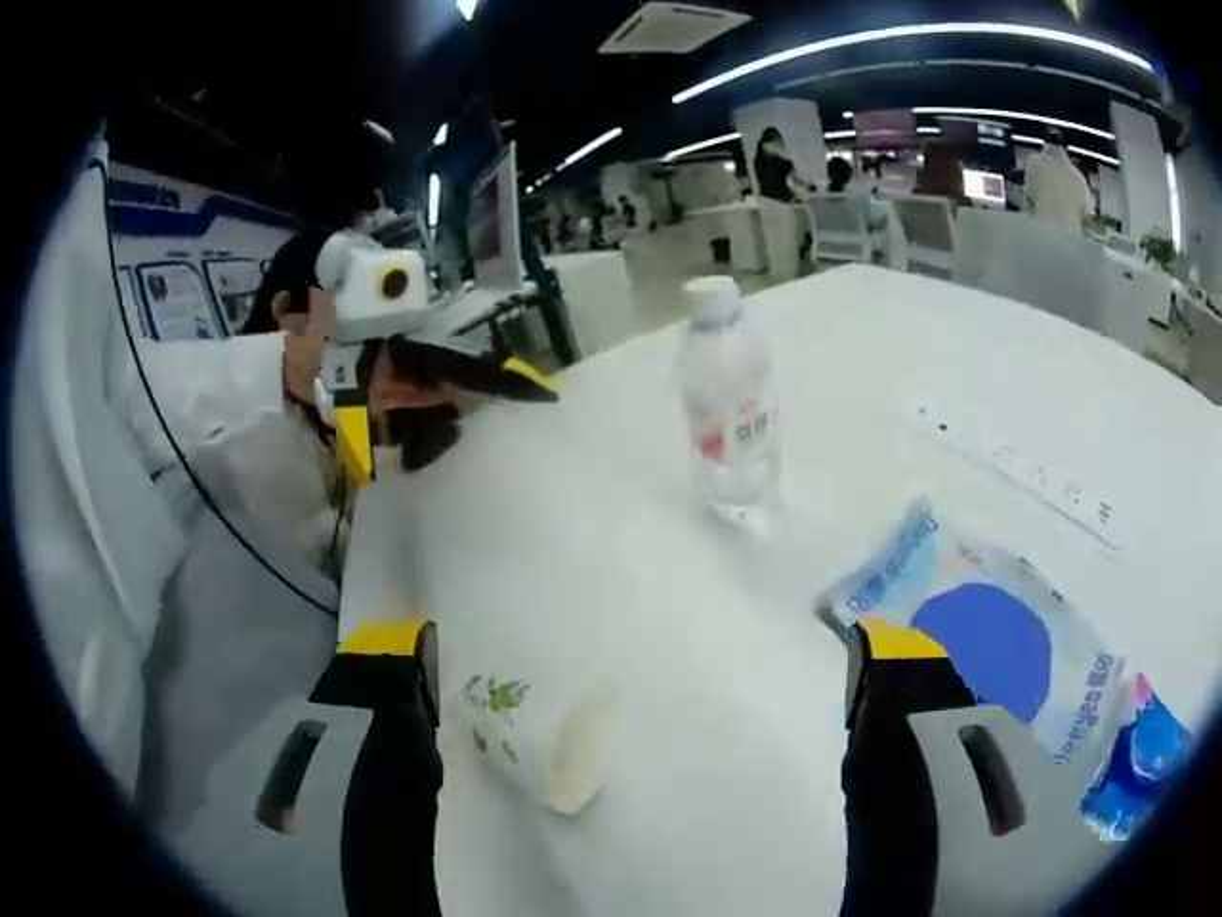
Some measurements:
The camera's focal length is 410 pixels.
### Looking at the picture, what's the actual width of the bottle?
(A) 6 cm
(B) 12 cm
A

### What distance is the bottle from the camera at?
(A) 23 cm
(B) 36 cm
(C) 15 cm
A

